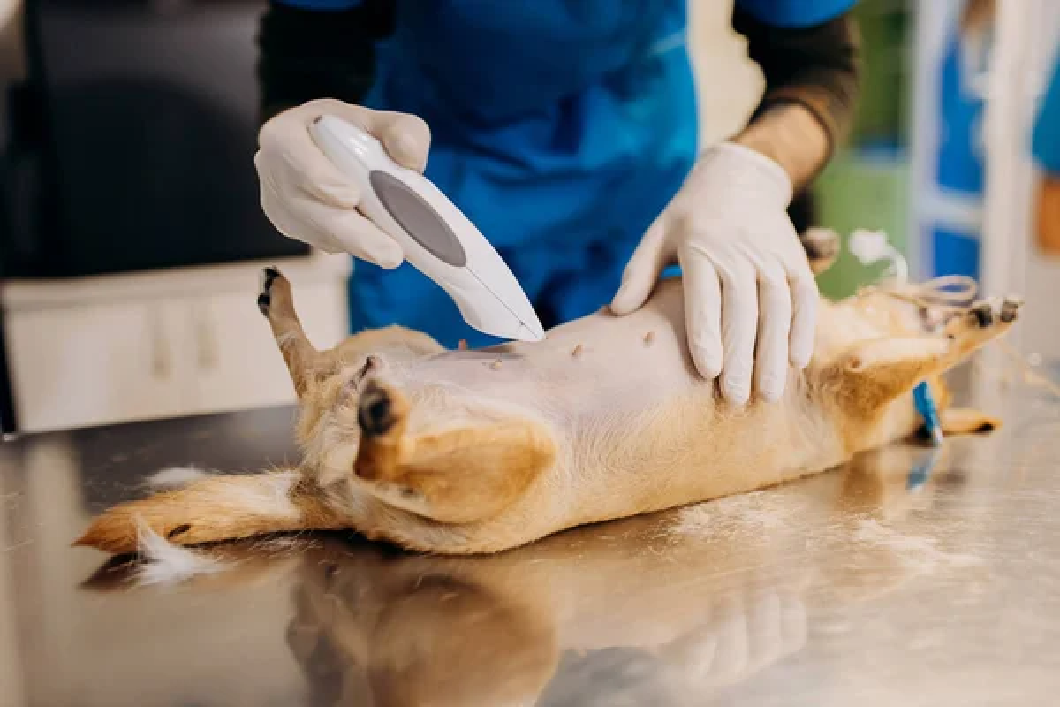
The white latex glove near 734,273 lies at roughly 107.2 cm from the camera.
The dog near 562,423 lies at roughly 101.7 cm from the camera.
The spot at 414,41 lies at roughly 129.1 cm from the camera.
The spot at 675,389 lies at roughly 104.7 cm from the camera.
The spot at 967,607 lies at roughly 89.8 cm from the camera.
The spot at 582,94 lies at roughly 134.0 cm from the camera.
